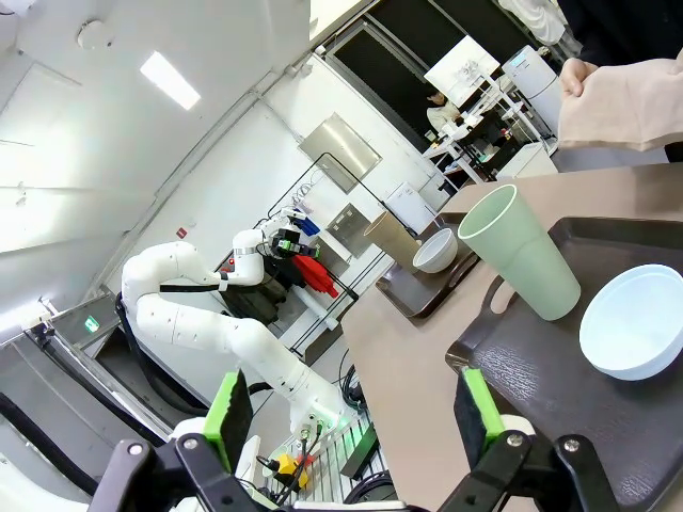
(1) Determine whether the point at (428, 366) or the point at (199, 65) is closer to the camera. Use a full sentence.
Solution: Of the point at (428, 366) and the point at (199, 65), the camera is closer to the point at (428, 366).
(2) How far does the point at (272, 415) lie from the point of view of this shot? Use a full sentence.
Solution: Measured from the camera, the point at (272, 415) is 3.86 m away.
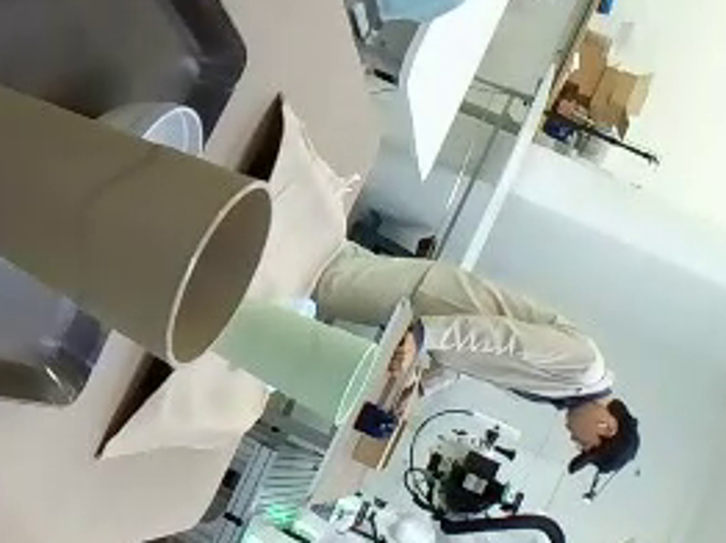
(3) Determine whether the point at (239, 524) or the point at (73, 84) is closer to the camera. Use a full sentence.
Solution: Of the point at (239, 524) and the point at (73, 84), the camera is closer to the point at (73, 84).
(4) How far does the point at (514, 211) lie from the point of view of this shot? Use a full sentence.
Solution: Measured from the camera, the point at (514, 211) is 4.42 m away.
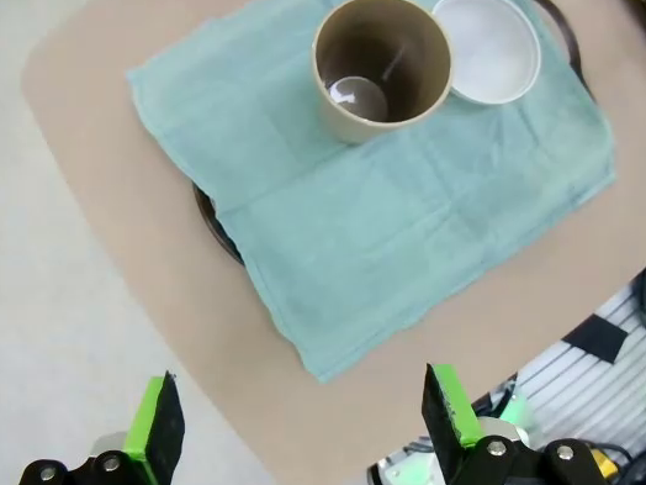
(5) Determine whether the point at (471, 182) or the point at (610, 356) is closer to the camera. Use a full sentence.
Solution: Of the point at (471, 182) and the point at (610, 356), the camera is closer to the point at (471, 182).
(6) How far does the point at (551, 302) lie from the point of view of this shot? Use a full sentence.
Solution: Measured from the camera, the point at (551, 302) is 0.45 m away.
